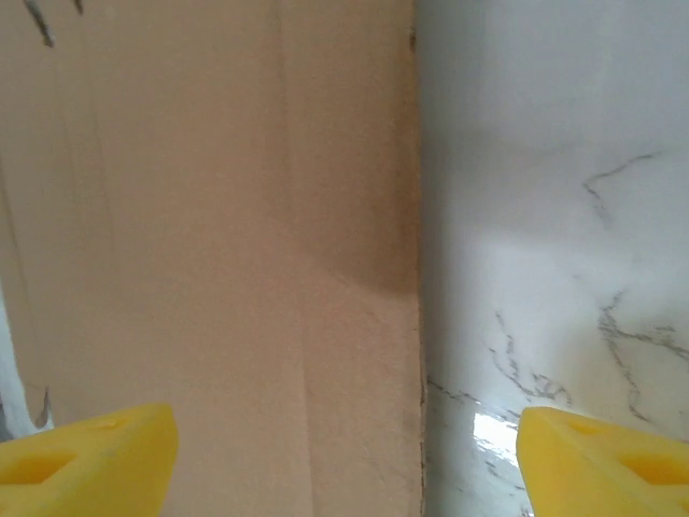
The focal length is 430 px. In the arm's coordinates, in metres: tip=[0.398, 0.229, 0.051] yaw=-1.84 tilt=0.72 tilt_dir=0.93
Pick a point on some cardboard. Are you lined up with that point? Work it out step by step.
Cardboard: pixel (216, 248)
Going straight down, the gripper lands at: (426, 371)
Offset right in the picture ≈ -0.094 m
Offset up in the picture ≈ 0.026 m
Picture right, in the arm's axes = (cos(yaw), sin(yaw)) = (cos(-1.84), sin(-1.84)) = (-0.266, -0.964)
Picture up, in the arm's axes = (-sin(yaw), cos(yaw)) = (0.964, -0.266)
Move = offset right × picture right + offset up × picture up = -0.094 × (-0.266, -0.964) + 0.026 × (0.964, -0.266) = (0.050, 0.084) m
New position = tip + move = (0.398, 0.229) + (0.050, 0.084) = (0.448, 0.313) m
Distance to move = √(0.050² + 0.084²) = 0.098 m
Lined up (within 0.02 m)? 0.098 ≥ 0.02, so no
